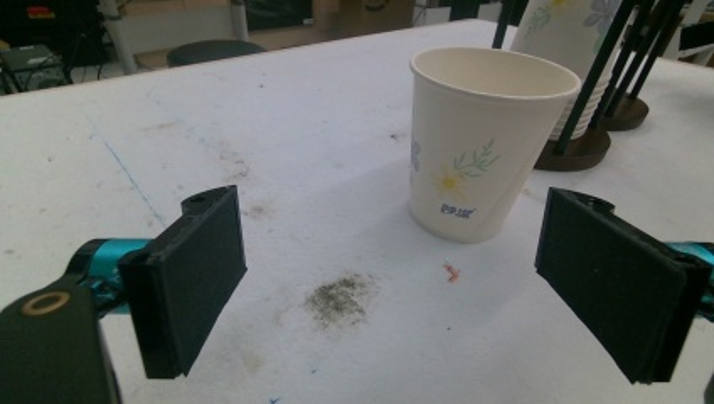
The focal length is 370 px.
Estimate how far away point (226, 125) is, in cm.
28.5
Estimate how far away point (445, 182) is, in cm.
17.0
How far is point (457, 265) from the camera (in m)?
0.174
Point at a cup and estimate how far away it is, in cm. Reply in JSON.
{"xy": [504, 128], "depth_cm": 14.4}
